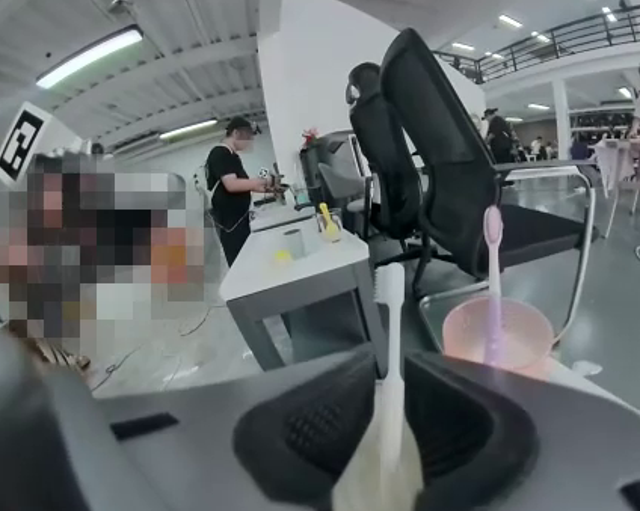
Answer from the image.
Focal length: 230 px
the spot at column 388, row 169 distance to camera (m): 1.01
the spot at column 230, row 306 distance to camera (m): 0.60
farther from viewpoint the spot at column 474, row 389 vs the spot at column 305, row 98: spot at column 305, row 98
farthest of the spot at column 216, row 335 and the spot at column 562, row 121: spot at column 562, row 121
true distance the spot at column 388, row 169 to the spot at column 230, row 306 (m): 0.88
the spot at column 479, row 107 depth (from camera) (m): 3.32
